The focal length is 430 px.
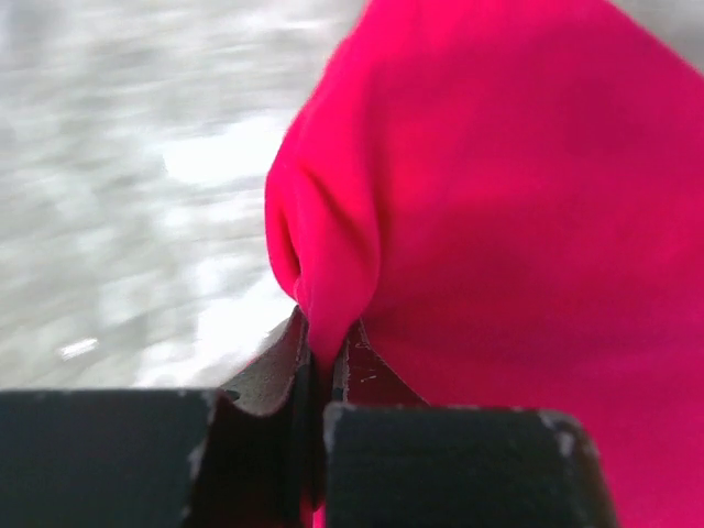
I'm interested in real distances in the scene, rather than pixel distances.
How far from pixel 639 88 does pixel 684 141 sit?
22 mm

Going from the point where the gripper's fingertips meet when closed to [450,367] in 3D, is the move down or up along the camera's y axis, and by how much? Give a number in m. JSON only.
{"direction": "down", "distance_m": 0.018}

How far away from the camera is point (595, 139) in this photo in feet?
0.432

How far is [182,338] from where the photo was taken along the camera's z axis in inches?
6.69

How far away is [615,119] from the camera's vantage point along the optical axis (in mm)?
129

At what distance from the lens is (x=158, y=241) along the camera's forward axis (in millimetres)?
160

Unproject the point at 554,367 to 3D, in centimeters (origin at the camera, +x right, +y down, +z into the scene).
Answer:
(7.2, 3.6, 15.1)

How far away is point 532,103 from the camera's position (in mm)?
131

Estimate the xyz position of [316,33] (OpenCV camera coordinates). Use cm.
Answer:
(-1.1, -7.3, 13.5)

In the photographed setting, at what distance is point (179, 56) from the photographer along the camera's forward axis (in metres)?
0.141

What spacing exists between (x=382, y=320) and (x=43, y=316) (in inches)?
5.46

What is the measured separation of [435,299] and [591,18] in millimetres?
95

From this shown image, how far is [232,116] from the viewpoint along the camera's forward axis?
14.4 centimetres

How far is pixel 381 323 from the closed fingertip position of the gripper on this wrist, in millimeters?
17

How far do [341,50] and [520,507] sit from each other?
0.442 ft

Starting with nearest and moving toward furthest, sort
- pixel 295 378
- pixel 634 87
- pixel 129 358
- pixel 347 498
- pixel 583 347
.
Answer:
pixel 347 498
pixel 295 378
pixel 634 87
pixel 583 347
pixel 129 358

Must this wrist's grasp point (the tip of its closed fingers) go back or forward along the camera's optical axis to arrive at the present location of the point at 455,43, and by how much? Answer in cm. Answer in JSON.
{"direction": "back", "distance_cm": 2.2}

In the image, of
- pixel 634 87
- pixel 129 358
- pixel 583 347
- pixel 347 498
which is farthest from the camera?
pixel 129 358

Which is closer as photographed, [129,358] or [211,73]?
[211,73]

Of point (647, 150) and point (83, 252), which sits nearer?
point (647, 150)

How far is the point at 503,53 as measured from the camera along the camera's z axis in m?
0.128

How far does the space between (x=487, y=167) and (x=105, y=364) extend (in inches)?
6.59

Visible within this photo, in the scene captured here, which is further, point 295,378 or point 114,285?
point 114,285

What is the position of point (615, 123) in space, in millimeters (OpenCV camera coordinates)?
(81, -44, 130)

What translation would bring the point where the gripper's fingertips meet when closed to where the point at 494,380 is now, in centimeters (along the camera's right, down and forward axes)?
(5.7, 2.3, 0.4)

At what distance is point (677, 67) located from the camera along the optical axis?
0.123 meters

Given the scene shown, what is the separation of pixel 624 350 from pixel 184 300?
16.1 cm
